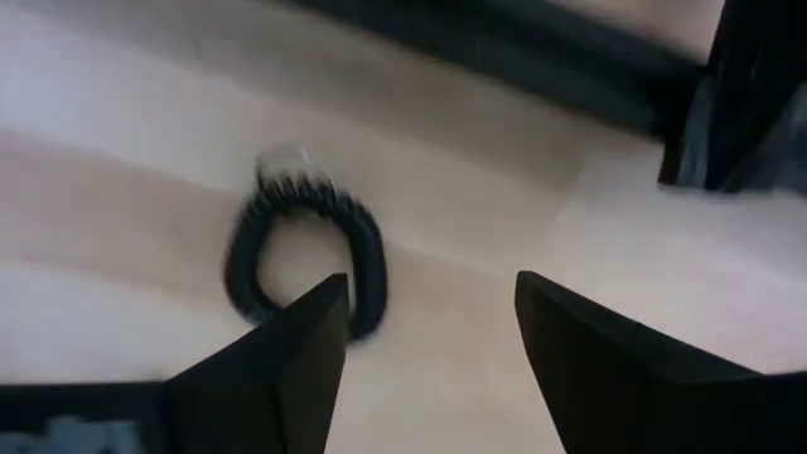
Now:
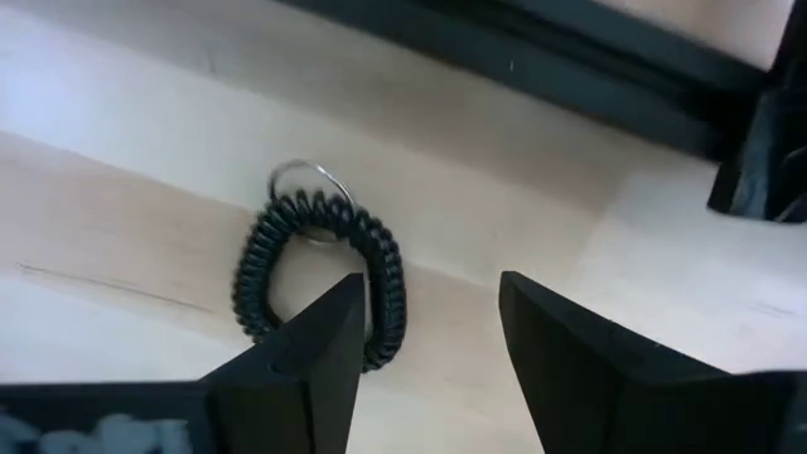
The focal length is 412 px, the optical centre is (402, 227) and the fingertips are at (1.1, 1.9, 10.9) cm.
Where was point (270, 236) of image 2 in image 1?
[259, 220]
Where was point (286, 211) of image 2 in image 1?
[274, 196]
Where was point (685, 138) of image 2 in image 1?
[634, 120]
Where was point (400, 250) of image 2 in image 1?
[381, 231]
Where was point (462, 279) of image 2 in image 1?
[439, 256]
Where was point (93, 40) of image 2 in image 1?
[90, 39]
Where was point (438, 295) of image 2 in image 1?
[418, 271]
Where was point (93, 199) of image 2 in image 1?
[92, 189]
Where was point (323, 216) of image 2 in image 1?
[308, 200]
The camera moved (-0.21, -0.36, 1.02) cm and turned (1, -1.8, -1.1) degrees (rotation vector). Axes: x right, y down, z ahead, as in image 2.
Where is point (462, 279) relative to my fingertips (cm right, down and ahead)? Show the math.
In image 1: (439, 256)
Lens distortion: small
With the camera's turn undone = (439, 256) rotated by (-1, 1.8, 1.1) degrees = (452, 264)
Shift in y = 264 - 279 = -15 px
Pixels from centre = 264 - 227 = 37 px
Depth = (focal length * move down - pixels from centre * move ahead) / shift = (412 * (-0.36) - 37 * 1.02) / (-15) = (-148.32 - 37.74) / (-15) = -186.06 / (-15) = 12.4 cm
Right of the camera = (x - centre x) * depth / focal length = (462 - 402) * 12.4 / 412 = 1.8 cm
Down from the camera = (y - centre y) * depth / focal length = (279 - 227) * 12.4 / 412 = 1.6 cm
Offset = (right, down, depth) - fingertips = (1.8, 1.6, 12.4) - (1.1, 1.9, 10.9) = (0.7, -0.3, 1.5) cm
Between the fingers? maybe
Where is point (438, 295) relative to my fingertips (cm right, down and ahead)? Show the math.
In image 1: (418, 271)
Lens distortion: small
With the camera's turn undone = (418, 271) rotated by (-1, 1.8, 1.1) degrees = (430, 279)
Shift in y = 279 - 295 = -16 px
Pixels from centre = 279 - 227 = 52 px
Depth = (focal length * move down - pixels from centre * move ahead) / shift = (412 * (-0.36) - 52 * 1.02) / (-16) = (-148.32 - 53.04) / (-16) = -201.36 / (-16) = 12.6 cm
Right of the camera = (x - centre x) * depth / focal length = (438 - 402) * 12.6 / 412 = 1.1 cm
Down from the camera = (y - centre y) * depth / focal length = (295 - 227) * 12.6 / 412 = 2.1 cm
Offset = (right, down, depth) - fingertips = (1.1, 2.1, 12.6) - (1.1, 1.9, 10.9) = (0.0, 0.2, 1.7) cm
Between the fingers? maybe
